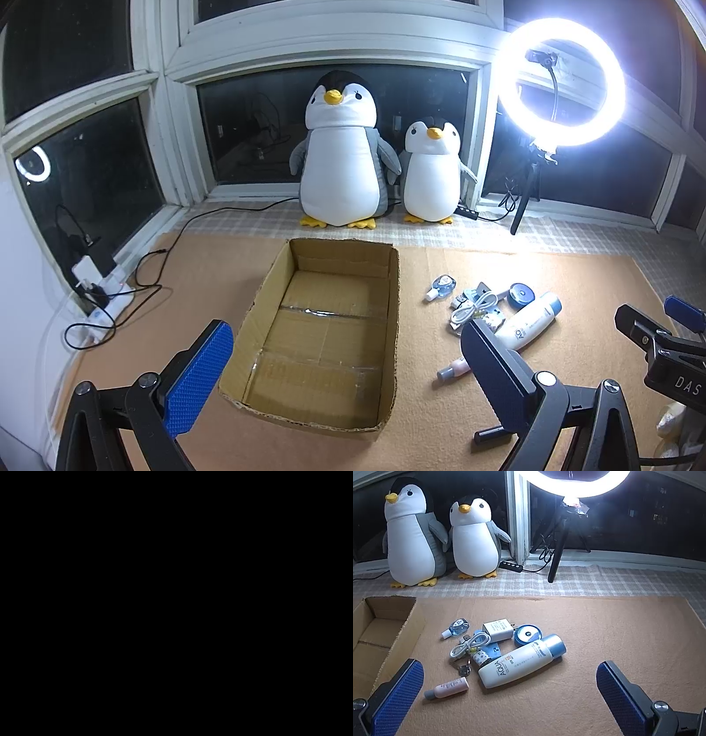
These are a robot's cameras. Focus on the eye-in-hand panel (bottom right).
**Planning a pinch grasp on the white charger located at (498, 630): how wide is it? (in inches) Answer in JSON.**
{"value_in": 1.9}

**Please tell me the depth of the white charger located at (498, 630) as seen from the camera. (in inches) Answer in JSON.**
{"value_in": 14.1}

